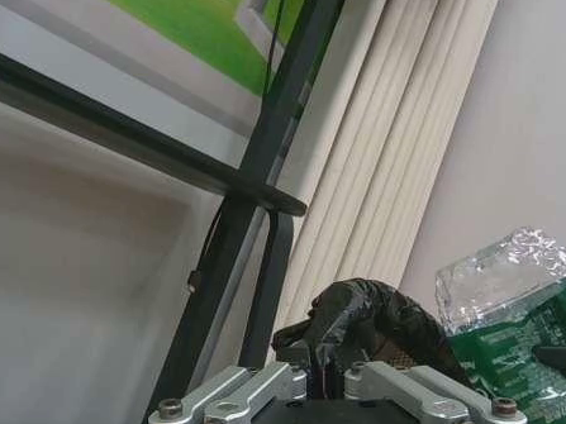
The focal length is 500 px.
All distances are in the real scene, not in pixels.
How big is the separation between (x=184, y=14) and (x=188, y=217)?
0.355m

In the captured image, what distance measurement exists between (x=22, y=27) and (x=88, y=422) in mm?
665

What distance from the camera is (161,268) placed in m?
0.932

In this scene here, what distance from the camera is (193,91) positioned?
91.0cm

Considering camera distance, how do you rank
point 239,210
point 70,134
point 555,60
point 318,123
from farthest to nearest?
point 555,60, point 318,123, point 239,210, point 70,134

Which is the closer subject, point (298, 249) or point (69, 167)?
point (69, 167)

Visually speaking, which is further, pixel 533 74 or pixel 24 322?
pixel 533 74

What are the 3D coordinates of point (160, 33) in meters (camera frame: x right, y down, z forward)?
(-0.205, -0.297, 0.856)

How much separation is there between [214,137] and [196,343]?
38.1 centimetres

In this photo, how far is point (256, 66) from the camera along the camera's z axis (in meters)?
0.981

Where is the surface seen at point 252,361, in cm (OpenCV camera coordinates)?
(-4.6, 22.5, 73.9)

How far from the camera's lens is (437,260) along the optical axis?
3.677 ft

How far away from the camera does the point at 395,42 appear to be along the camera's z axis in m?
0.997

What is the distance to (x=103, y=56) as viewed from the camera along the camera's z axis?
80.7 cm

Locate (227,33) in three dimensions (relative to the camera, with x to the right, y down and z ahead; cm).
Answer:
(-10.1, -32.4, 93.1)

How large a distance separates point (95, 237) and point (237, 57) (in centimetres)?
41.7

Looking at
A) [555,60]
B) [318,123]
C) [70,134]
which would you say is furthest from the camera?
[555,60]

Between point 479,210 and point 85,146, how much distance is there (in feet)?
2.628

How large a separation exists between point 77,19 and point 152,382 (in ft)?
2.138

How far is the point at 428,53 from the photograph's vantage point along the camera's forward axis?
106.2 centimetres

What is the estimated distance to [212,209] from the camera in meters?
0.976

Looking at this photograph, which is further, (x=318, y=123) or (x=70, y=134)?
(x=318, y=123)

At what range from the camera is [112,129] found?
0.549 m
